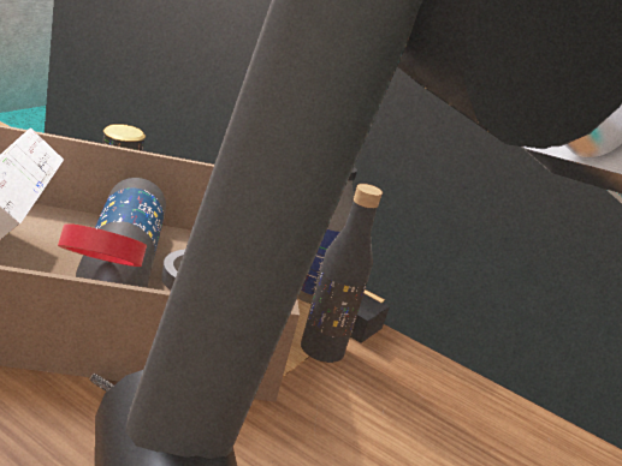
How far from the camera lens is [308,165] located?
1.237 ft

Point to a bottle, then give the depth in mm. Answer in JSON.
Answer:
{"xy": [342, 281], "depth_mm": 814}

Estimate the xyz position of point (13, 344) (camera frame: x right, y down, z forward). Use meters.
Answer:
(-0.314, 0.118, 0.704)

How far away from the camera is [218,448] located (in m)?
0.466

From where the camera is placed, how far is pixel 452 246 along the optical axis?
1.260 m

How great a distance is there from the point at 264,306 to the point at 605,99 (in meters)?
0.224

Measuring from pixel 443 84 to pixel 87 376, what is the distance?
1.772 ft

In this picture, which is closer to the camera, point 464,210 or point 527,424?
point 527,424

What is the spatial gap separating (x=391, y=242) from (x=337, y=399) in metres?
0.562

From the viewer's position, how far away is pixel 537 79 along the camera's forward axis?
1.112 feet

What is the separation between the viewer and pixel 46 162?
88.7 centimetres

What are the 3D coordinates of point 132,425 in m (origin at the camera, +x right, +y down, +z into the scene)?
(-0.125, 0.135, 0.470)

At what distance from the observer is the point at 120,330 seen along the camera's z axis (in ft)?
2.327

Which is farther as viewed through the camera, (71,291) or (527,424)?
(527,424)

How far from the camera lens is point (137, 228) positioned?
87.8 centimetres

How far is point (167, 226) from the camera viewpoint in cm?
108.9

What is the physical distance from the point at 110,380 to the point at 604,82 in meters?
0.587

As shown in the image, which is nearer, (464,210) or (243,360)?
(243,360)
